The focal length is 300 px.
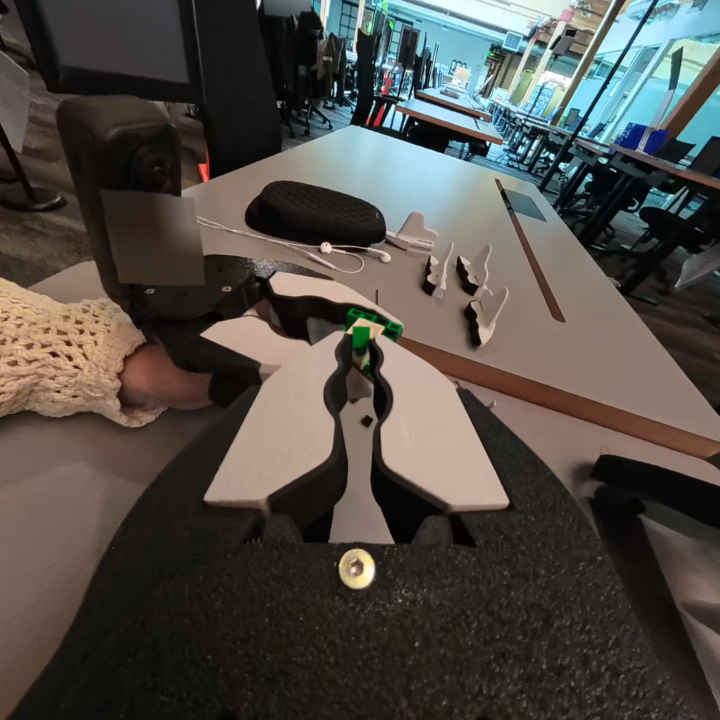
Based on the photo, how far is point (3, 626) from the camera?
0.484ft

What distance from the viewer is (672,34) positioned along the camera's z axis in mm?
4445

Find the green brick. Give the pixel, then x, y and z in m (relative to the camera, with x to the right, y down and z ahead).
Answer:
(360, 336), at (0.000, -0.011, 0.139)

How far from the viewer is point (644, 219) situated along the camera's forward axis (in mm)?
2702

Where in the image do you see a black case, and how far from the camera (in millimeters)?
(315,212), 408 millimeters

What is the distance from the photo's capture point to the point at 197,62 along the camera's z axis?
1.599 feet

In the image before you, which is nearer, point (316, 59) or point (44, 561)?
point (44, 561)

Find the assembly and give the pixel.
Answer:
(386,326)

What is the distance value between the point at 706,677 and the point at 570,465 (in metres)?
0.14

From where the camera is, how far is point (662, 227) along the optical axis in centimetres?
256.1

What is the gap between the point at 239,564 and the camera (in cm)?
4.9

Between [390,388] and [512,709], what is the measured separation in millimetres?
67

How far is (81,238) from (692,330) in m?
4.01

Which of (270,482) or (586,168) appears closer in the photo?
(270,482)

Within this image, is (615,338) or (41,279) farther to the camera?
(41,279)

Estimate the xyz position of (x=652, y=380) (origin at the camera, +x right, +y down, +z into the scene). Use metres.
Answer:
(0.366, 0.026, 0.378)

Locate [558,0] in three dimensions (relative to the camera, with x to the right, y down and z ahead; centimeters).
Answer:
(313.0, -566.6, 476.2)

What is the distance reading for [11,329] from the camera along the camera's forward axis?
7.52 inches

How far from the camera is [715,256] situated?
2.11 meters

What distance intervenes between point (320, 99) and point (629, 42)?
11.240ft
